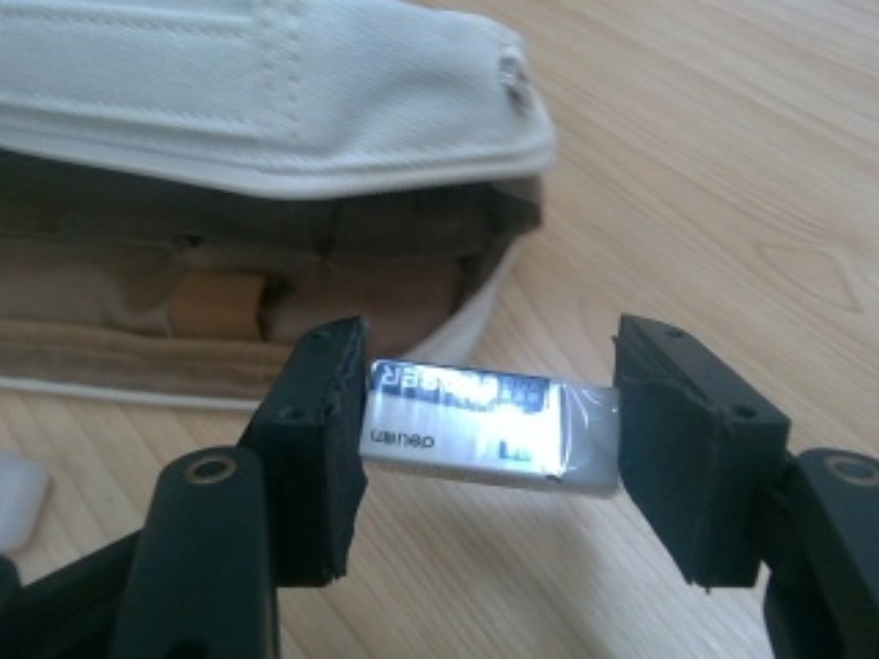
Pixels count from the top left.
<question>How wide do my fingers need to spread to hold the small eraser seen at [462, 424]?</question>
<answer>approximately 1.6 centimetres</answer>
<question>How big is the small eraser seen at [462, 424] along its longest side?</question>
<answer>approximately 3.7 centimetres</answer>
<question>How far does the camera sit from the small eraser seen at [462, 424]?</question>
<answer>approximately 8.8 centimetres</answer>
